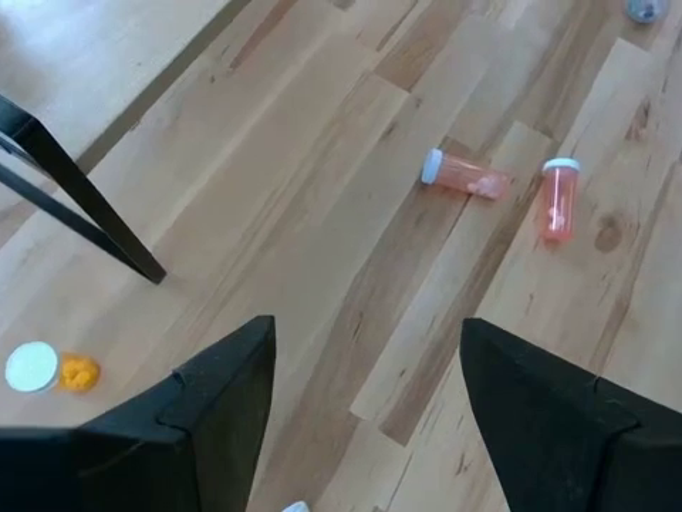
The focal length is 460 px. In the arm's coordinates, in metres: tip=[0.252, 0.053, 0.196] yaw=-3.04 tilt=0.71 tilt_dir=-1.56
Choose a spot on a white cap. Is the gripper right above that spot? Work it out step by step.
White cap: pixel (30, 370)
Spot straight below the gripper: (328, 398)
Offset right in the image ≈ -0.162 m
Offset up in the image ≈ 0.009 m
Image right, in the arm's axes = (cos(yaw), sin(yaw)) = (cos(-3.04), sin(-3.04)) = (-0.995, -0.101)
Image up, in the arm's axes = (-sin(yaw), cos(yaw)) = (0.101, -0.995)
Move = offset right · image right + offset up · image up = -0.162 · (-0.995, -0.101) + 0.009 · (0.101, -0.995) = (0.162, 0.007) m
Target = tip + move = (0.252, 0.053) + (0.162, 0.007) = (0.414, 0.060) m
Distance to move = √(0.162² + 0.007²) = 0.162 m
Lined up (within 0.02 m)? 0.162 ≥ 0.02, so no
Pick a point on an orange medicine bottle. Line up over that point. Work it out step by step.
Orange medicine bottle: pixel (561, 169)
Spot straight below the gripper: (328, 398)
Offset right in the image ≈ 0.181 m
Offset up in the image ≈ 0.168 m
Image right, in the arm's axes = (cos(yaw), sin(yaw)) = (cos(-3.04), sin(-3.04)) = (-0.995, -0.101)
Image up, in the arm's axes = (-sin(yaw), cos(yaw)) = (0.101, -0.995)
Move = offset right · image right + offset up · image up = 0.181 · (-0.995, -0.101) + 0.168 · (0.101, -0.995) = (-0.163, -0.185) m
Target = tip + move = (0.252, 0.053) + (-0.163, -0.185) = (0.089, -0.132) m
Distance to move = √((-0.163)² + (-0.185)²) = 0.247 m
Lined up already (within 0.02 m)? 0.247 ≥ 0.02, so no
